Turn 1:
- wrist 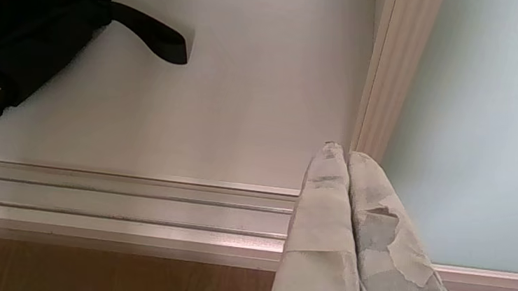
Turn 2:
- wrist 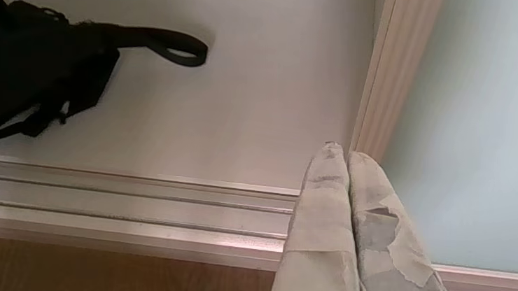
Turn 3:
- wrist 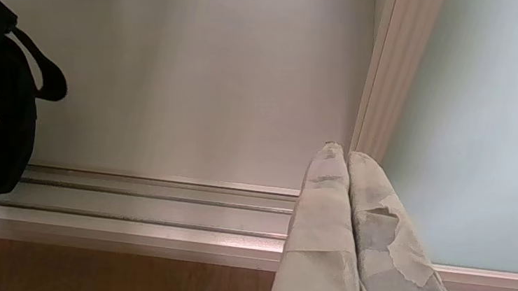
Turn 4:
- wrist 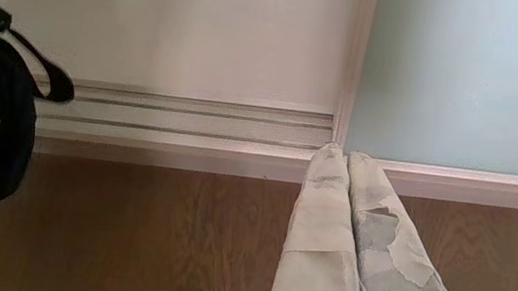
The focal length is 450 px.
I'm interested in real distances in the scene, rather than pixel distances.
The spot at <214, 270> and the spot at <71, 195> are 28 centimetres apart.
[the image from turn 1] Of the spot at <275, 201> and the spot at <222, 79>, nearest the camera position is the spot at <275, 201>.
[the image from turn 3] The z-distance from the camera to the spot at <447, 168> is 36 centimetres.
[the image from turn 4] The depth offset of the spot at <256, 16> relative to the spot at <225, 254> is 14 centimetres.
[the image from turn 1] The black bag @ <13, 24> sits 73 centimetres from the camera.
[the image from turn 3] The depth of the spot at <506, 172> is 35 centimetres.
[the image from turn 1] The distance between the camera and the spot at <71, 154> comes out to 73 centimetres.
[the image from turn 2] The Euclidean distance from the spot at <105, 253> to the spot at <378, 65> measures 58 centimetres.
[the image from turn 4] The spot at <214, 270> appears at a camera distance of 70 centimetres.
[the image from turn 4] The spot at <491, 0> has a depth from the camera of 40 centimetres.
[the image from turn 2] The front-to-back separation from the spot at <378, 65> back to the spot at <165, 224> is 39 centimetres.
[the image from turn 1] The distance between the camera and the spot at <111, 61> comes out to 81 centimetres.
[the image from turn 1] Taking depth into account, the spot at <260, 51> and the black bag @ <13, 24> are 38 centimetres apart.
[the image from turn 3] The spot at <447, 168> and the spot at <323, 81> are 43 centimetres apart.
